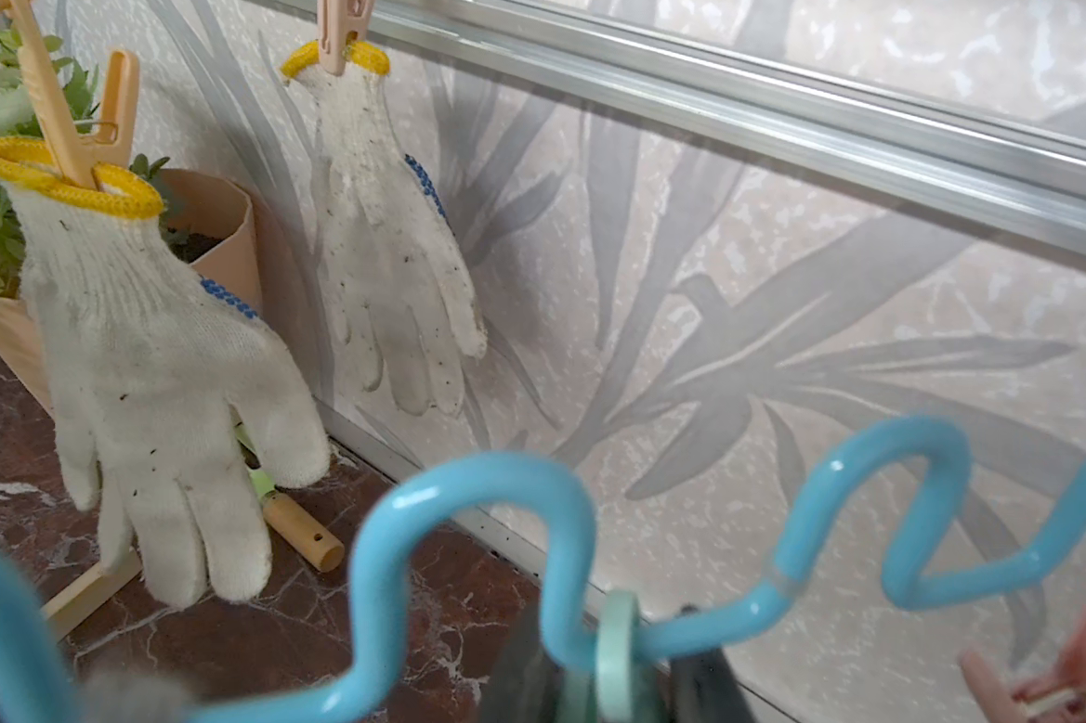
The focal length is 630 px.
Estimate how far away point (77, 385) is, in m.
0.267
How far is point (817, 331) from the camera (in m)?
0.325
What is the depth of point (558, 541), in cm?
6.2
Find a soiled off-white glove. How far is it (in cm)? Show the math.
Location: (165, 365)
Opposite edges: (50, 389), (267, 328)
Size in pixels = sqrt((267 - 50)**2 + (389 - 328)**2) = 225 px
Real size ~ 9.4 cm
Distance from the camera = focal length * real size / size in pixels = 630 * 9.4 / 225 = 26.3 cm
